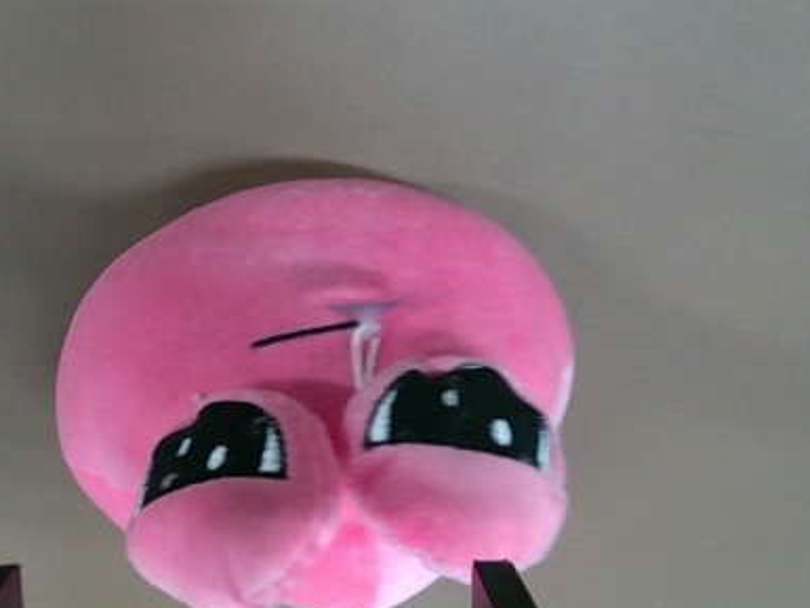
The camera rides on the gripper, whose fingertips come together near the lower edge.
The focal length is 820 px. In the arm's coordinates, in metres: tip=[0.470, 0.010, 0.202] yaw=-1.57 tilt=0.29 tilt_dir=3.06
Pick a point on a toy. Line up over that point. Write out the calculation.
Toy: at (318, 377)
Spot straight below the gripper: (255, 502)
Offset right in the image ≈ 0.015 m
Offset up in the image ≈ 0.006 m
Image right, in the arm's axes = (cos(yaw), sin(yaw)) = (cos(-1.57), sin(-1.57)) = (0.001, -1.000)
Image up, in the arm's axes = (-sin(yaw), cos(yaw)) = (1.000, 0.001)
Move = offset right * image right + offset up * image up = 0.015 * (0.001, -1.000) + 0.006 * (1.000, 0.001) = (0.006, -0.015) m
New position = tip + move = (0.470, 0.010) + (0.006, -0.015) = (0.476, -0.005) m
Distance to move = sqrt(0.006^2 + (-0.015)^2) = 0.016 m
Already lined up (within 0.02 m)? 0.016 < 0.02, so yes
